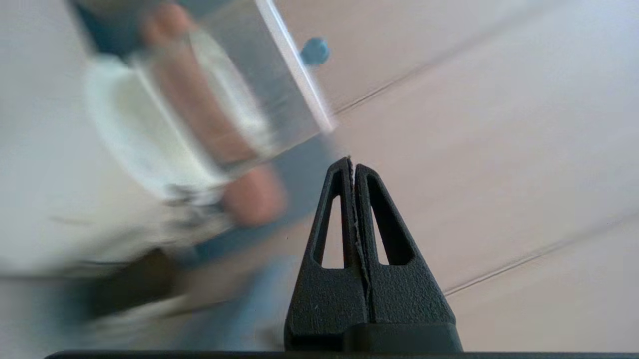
**Question:** Along the viewing direction, how far away is the spot at pixel <116, 309>?
**Answer:** approximately 44.6 centimetres

**Question:** At what distance from the camera does the spot at pixel <117, 309> appear?
**Answer:** approximately 44.5 centimetres

**Question:** Please verify whether the lens is less than 80 centimetres from the spot at pixel <41, 315>. True or false?
**Answer:** true

**Question:** In the actual world, the spot at pixel <98, 300> is how far from the spot at pixel <116, 309>?
**Answer:** approximately 3.2 centimetres

**Question:** From this vantage point, how far off is the spot at pixel <98, 300>?
**Answer:** approximately 45.3 centimetres

**Question:** Need depth of the spot at pixel <139, 281> from the camera.
**Answer:** approximately 43.9 centimetres

**Question:** Report the depth value at the spot at pixel <24, 306>.
**Answer:** approximately 41.0 centimetres

